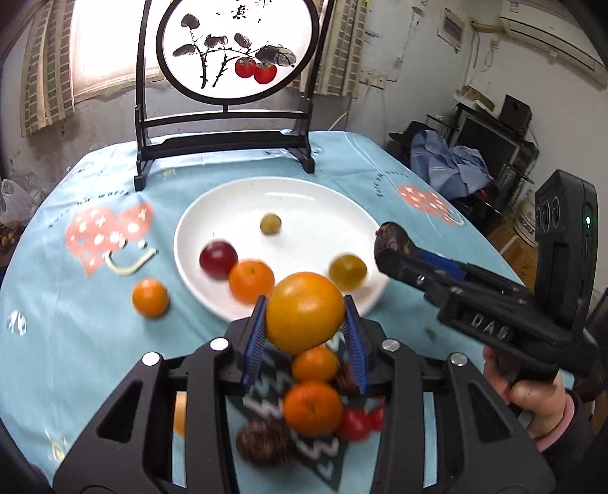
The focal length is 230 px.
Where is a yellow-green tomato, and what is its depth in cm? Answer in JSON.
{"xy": [347, 271], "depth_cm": 23.4}
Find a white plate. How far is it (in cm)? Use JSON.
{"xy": [304, 197], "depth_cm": 36.1}
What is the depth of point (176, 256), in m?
0.208
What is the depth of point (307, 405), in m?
0.135
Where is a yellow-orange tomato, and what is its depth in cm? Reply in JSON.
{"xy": [304, 309], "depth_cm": 9.5}
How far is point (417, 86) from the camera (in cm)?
108.0
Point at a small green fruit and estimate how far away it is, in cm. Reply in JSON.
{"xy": [271, 224], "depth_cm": 28.8}
